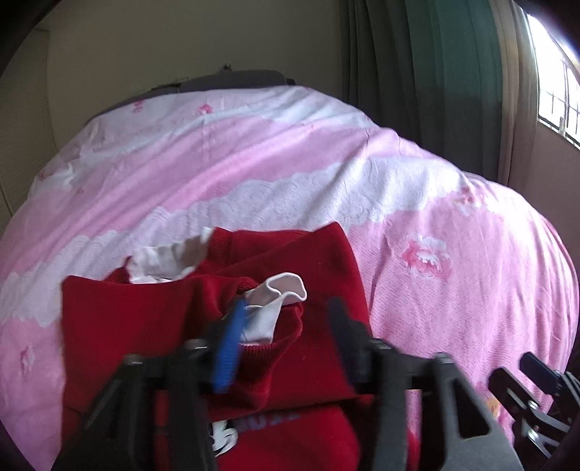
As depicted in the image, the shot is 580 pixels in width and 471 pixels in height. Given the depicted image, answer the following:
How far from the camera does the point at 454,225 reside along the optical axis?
250mm

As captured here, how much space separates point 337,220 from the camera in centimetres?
26.9

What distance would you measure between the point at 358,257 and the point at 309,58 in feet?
7.560

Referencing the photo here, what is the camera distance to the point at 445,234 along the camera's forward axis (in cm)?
24.6

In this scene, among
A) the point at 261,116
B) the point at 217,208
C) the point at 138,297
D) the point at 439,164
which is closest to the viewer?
the point at 138,297

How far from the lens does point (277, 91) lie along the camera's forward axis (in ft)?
2.071

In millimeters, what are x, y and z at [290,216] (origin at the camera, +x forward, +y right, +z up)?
(274, 4, 35)

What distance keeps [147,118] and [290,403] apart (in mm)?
720

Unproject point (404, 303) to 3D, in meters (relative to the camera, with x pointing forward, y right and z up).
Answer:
(0.204, 0.122, -0.060)

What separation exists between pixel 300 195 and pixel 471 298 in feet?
0.845

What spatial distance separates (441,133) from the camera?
1.059 m

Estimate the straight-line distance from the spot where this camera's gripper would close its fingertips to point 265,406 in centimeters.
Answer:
8.7

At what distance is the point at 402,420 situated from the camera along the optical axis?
0.131 feet

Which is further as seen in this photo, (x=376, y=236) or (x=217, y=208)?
(x=217, y=208)

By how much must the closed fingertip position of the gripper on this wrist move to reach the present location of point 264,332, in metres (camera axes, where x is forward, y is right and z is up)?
(-0.007, -0.013, -0.016)

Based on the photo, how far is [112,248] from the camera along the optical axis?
240 millimetres

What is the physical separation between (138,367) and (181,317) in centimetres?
10.4

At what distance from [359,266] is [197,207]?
22.4 centimetres

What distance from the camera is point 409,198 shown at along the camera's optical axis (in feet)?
0.956

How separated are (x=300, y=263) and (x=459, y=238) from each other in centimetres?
22.7

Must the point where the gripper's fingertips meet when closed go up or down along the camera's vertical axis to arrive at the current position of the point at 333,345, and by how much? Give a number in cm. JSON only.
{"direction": "down", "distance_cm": 4.4}

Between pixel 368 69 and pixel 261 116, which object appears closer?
pixel 261 116

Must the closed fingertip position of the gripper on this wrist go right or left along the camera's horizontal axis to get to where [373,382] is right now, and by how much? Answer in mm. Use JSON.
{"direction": "right", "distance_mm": 31}

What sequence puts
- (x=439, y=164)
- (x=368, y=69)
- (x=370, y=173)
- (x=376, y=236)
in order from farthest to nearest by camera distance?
(x=368, y=69)
(x=439, y=164)
(x=370, y=173)
(x=376, y=236)

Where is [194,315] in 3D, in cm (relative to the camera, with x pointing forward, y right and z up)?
(15.9, -7.3, -5.5)

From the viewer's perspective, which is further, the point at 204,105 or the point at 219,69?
the point at 219,69

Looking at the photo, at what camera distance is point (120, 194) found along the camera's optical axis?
1.046ft
